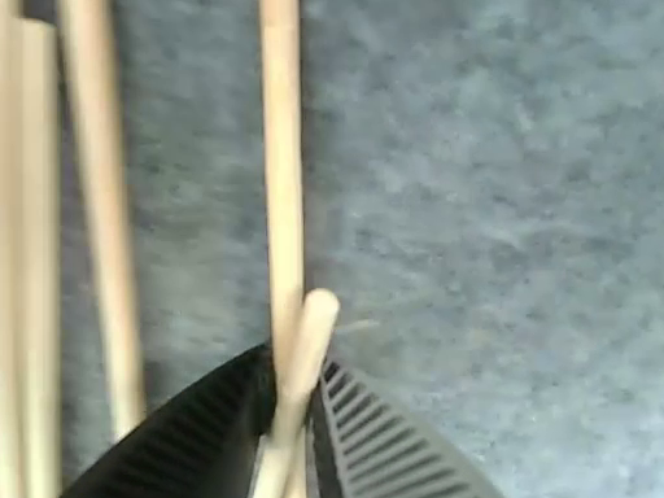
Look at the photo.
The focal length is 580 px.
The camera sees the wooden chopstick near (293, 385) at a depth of 0.12 meters.
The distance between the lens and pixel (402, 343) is 0.13 meters.
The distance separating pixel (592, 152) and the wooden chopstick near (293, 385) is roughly 0.08 meters.
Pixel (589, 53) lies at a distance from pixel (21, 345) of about 0.13 meters.
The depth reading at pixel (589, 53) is 0.11 meters.
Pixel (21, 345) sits 0.13 meters from the camera.
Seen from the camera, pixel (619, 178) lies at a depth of 0.12 meters.
